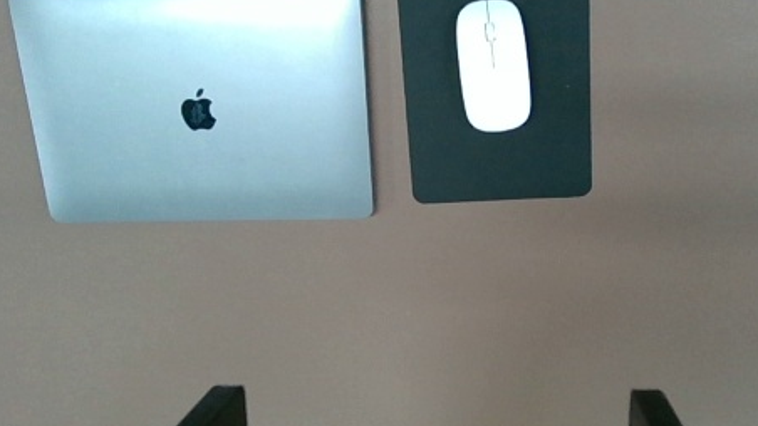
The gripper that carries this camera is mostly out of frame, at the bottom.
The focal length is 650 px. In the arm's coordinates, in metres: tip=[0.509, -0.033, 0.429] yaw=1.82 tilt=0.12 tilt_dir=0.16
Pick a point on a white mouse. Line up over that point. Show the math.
White mouse: pixel (493, 59)
Going straight down, the gripper lands at: (471, 144)
Gap right in the image ≈ 0.020 m
Gap up in the image ≈ 0.076 m
Image right, in the arm's axes = (cos(yaw), sin(yaw)) = (cos(1.82), sin(1.82)) = (-0.247, 0.969)
Image up, in the arm's axes = (-sin(yaw), cos(yaw)) = (-0.969, -0.247)
Move = gap right × image right + gap up × image up = 0.020 × (-0.247, 0.969) + 0.076 × (-0.969, -0.247) = (-0.079, 0.001) m
New position = tip + move = (0.509, -0.033) + (-0.079, 0.001) = (0.430, -0.032) m
Distance to move = √((-0.079)² + 0.001²) = 0.079 m
Lined up before moving (within 0.02 m)? 0.079 ≥ 0.02, so no
